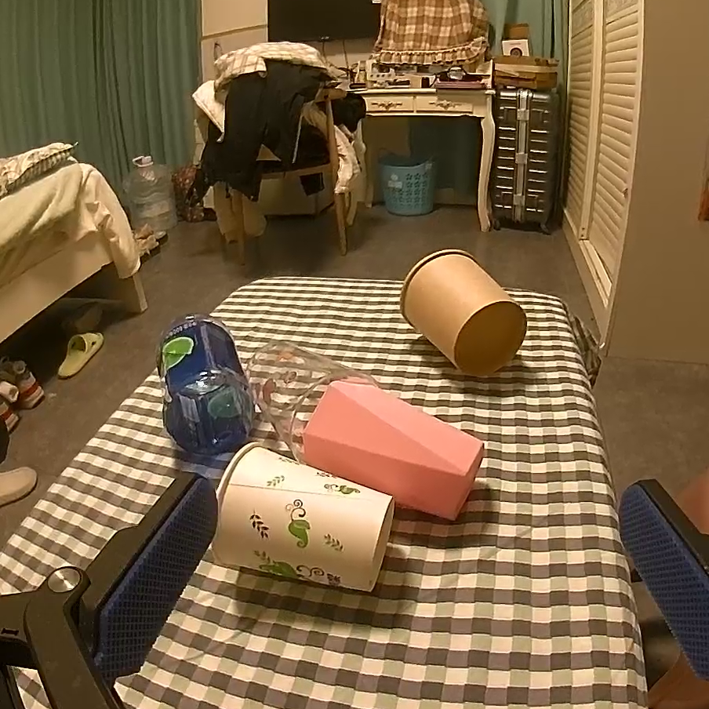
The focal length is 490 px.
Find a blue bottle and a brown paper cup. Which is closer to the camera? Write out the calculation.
Blue bottle: pixel (209, 405), depth ≈ 30.7 cm
Brown paper cup: pixel (452, 299), depth ≈ 39.6 cm
Depths: 30.7 < 39.6
Closer: blue bottle
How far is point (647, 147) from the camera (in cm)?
105.2
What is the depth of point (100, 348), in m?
1.430
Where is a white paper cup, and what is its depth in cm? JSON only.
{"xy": [296, 522], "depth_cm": 21.4}
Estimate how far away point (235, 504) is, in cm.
21.4
